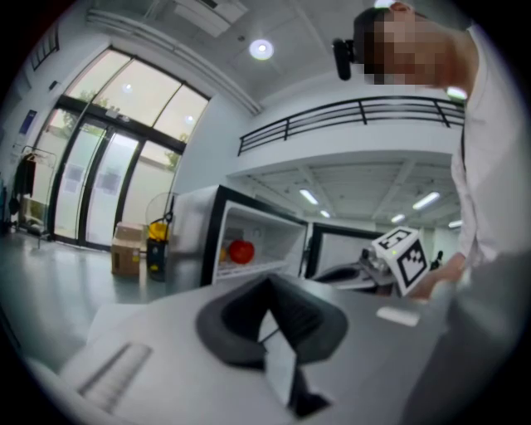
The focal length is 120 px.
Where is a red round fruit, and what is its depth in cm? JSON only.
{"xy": [241, 250], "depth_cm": 35.0}
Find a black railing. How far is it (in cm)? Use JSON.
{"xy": [286, 130], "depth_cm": 235.8}
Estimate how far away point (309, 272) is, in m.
0.430
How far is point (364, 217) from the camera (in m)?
4.550
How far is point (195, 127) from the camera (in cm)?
246.8
